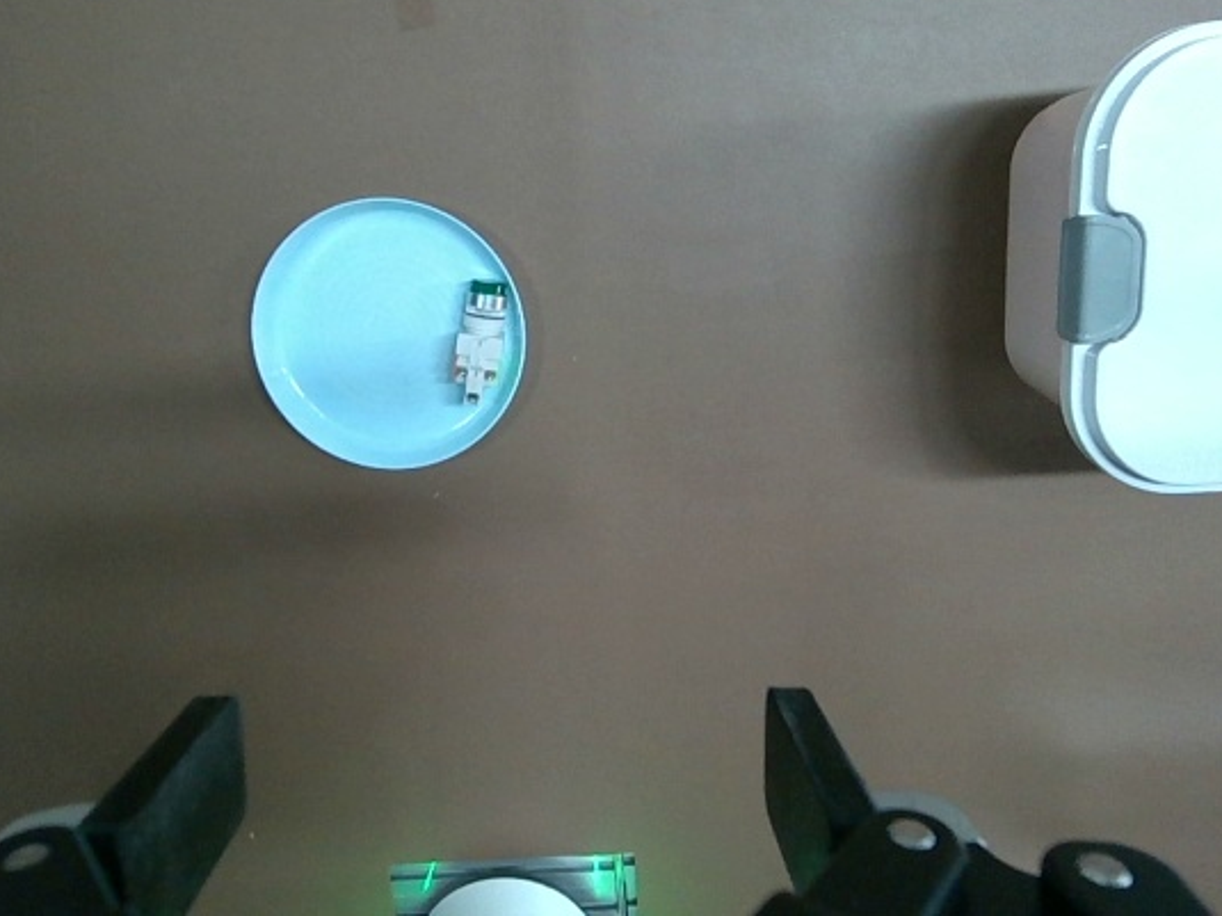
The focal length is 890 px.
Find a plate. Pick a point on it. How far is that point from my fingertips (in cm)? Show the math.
Where the fingertips would meet: at (509, 711), depth: about 16.4 cm
Plate: at (362, 288), depth: about 60.2 cm
Forward = object depth - fingertip depth = 60.2 - 16.4 = 43.8 cm
Right of the fingertips: about -12.8 cm
Down from the fingertips: about -12.2 cm
Straight-line distance = sqrt(forward^2 + right^2 + down^2) = sqrt(43.8^2 + (-12.8)^2 + (-12.2)^2) = 47.2 cm
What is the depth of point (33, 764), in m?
0.69
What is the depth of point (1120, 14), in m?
0.56
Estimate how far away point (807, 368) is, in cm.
61.0
